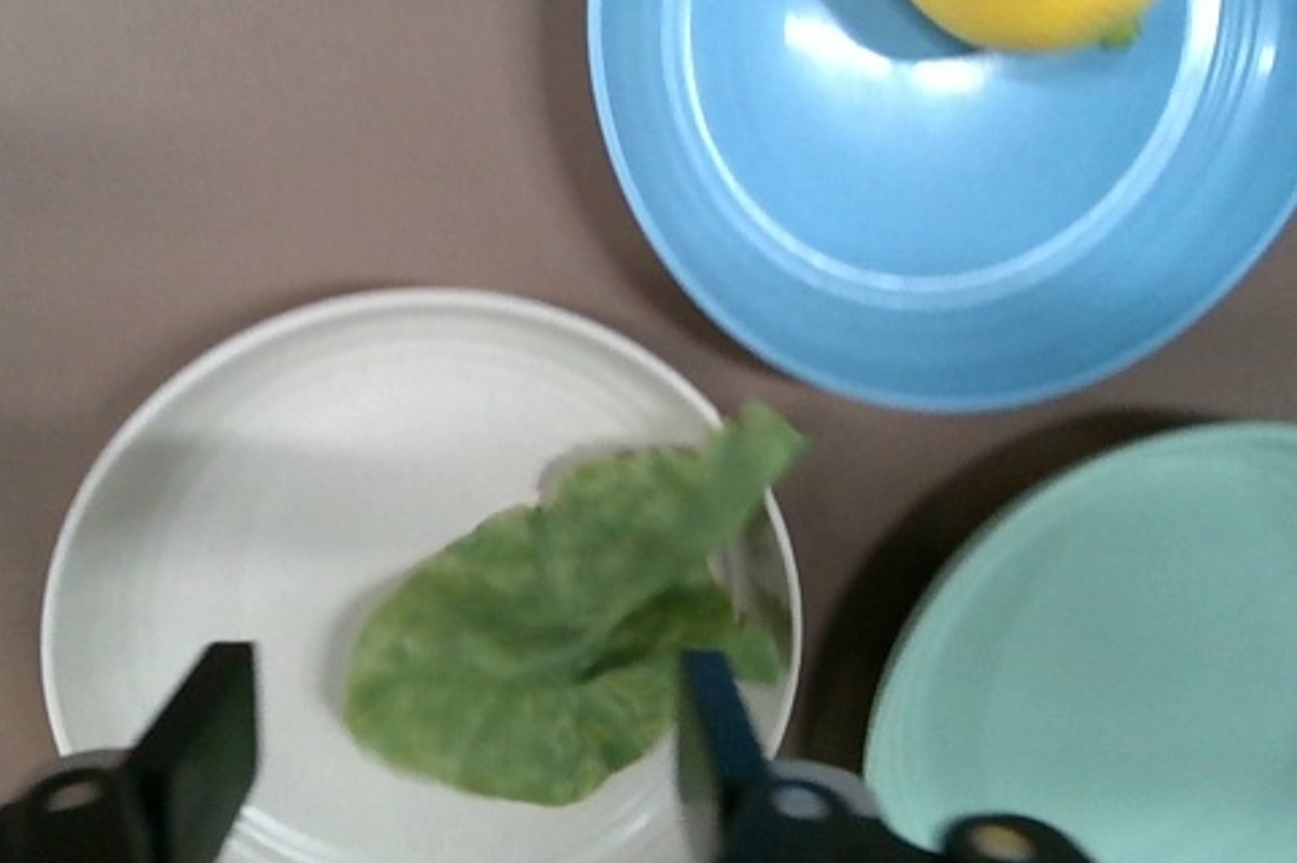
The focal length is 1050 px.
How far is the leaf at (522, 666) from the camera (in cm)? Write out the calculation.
Actual span: about 12.2 cm
Opposite edges: (380, 756), (753, 520)
Apparent span = sqrt((753 - 380)^2 + (756 - 520)^2) = 441 px
Distance = focal length * actual span / apparent span = 1050 * 12.2 / 441 = 29.0 cm
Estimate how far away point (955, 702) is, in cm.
30.8
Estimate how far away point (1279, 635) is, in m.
0.319
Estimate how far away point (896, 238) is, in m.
0.278
